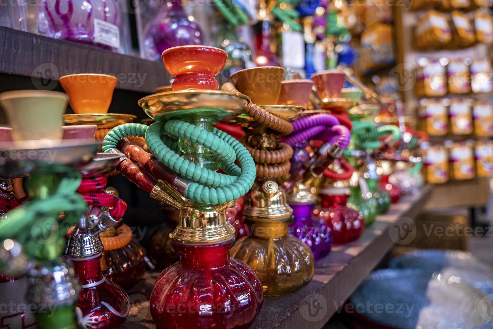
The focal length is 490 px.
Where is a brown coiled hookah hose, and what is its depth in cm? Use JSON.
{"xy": [268, 156], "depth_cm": 60.1}
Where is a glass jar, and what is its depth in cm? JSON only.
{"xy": [275, 256], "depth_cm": 61.6}
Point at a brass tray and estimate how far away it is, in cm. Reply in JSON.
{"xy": [195, 105], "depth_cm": 45.9}
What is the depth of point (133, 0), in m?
0.922
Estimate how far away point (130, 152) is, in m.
0.523
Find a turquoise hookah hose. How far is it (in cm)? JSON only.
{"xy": [188, 170], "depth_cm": 47.3}
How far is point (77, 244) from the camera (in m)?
0.488
